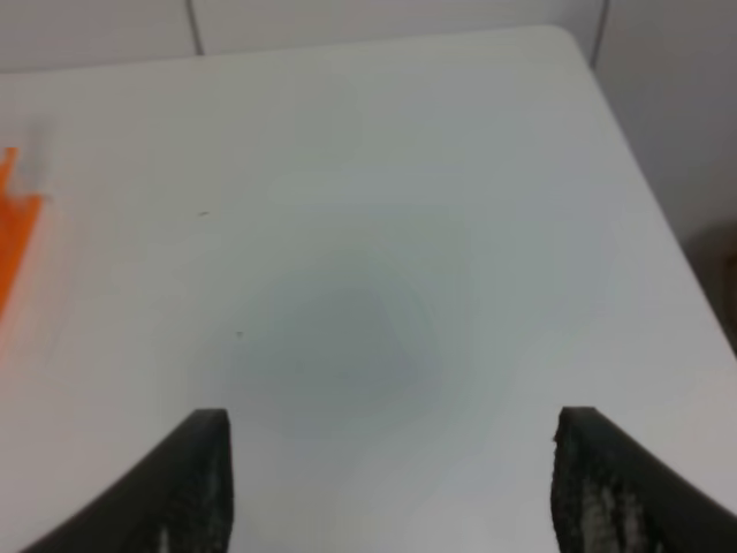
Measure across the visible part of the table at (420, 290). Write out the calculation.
Real size ≈ 46.5 cm
Opposite edges: (16, 290), (699, 290)
Size in the image = 699 - 16 = 683 px
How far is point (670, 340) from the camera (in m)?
0.439
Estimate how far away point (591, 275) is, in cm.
47.9
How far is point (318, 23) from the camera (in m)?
0.683
